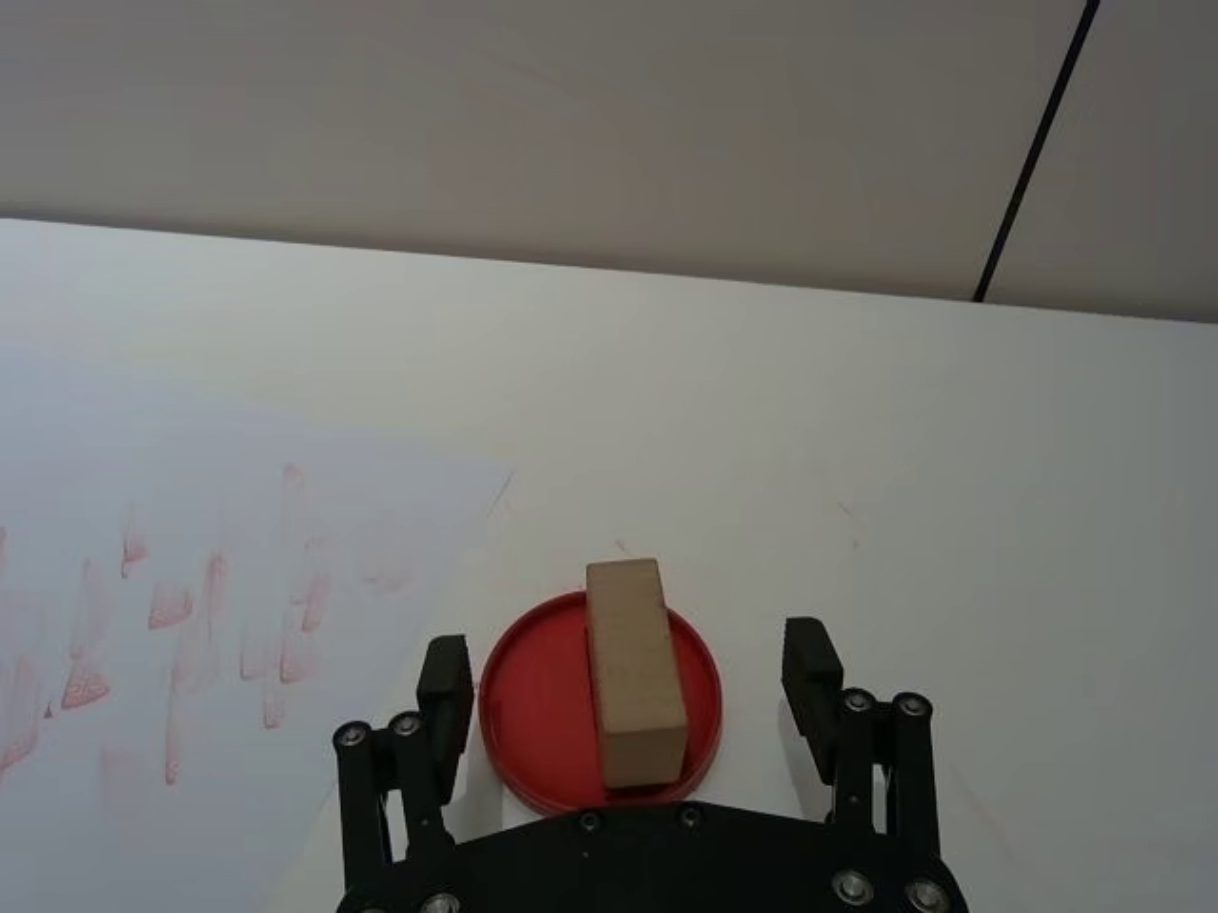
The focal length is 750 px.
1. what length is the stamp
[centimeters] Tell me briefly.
Around 5.6 centimetres long.
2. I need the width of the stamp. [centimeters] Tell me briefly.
2.0 centimetres wide.
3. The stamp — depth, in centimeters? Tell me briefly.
The stamp sits about 17.6 centimetres away.
